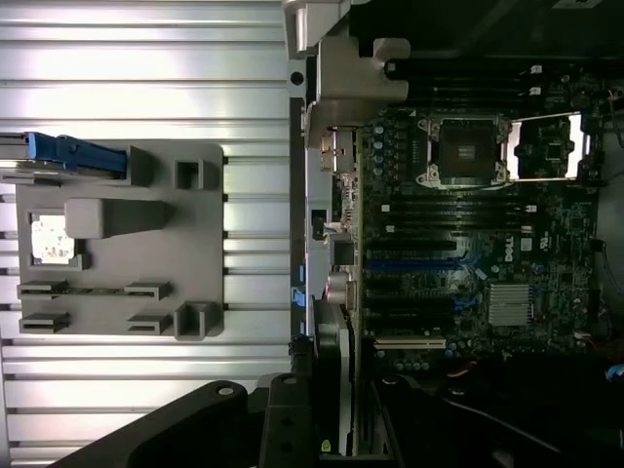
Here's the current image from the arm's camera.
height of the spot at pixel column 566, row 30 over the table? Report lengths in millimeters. 68 millimetres
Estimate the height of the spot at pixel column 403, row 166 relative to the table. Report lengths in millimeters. 17 millimetres
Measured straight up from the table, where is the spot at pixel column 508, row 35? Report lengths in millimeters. 59 millimetres
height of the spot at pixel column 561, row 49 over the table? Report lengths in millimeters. 29 millimetres
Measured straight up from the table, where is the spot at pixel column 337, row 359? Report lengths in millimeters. 284 millimetres
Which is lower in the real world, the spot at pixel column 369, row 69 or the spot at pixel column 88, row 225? the spot at pixel column 88, row 225
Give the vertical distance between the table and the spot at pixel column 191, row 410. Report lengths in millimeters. 323 millimetres
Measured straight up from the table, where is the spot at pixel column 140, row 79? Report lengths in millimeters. 0 millimetres
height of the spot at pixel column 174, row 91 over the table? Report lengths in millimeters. 0 millimetres
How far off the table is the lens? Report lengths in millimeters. 407 millimetres
